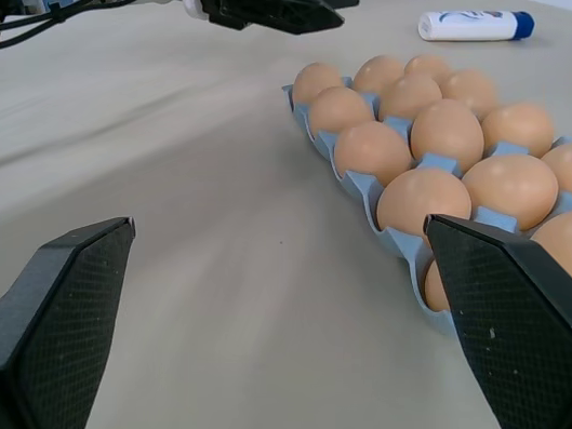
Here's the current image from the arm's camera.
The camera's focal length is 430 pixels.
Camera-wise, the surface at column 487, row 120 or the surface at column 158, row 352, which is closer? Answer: surface at column 158, row 352
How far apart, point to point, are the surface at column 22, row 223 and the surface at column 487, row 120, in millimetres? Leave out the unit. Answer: 291
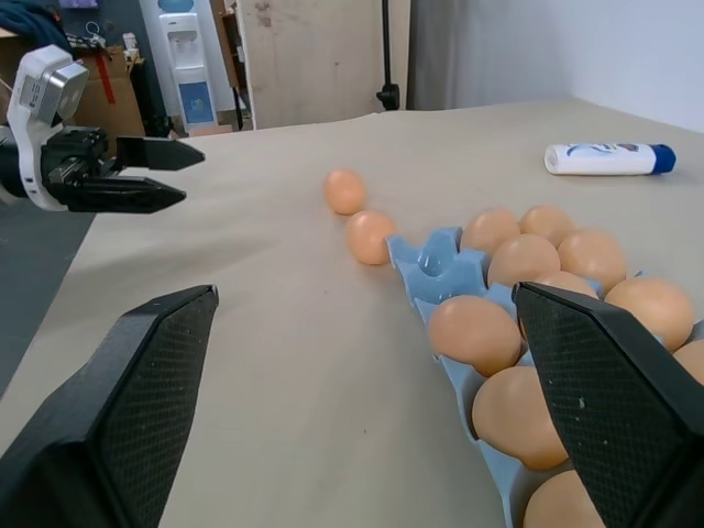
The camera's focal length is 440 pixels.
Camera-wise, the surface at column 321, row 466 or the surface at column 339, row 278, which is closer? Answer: surface at column 321, row 466
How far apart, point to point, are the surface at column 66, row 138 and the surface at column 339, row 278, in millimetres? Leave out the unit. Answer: 229
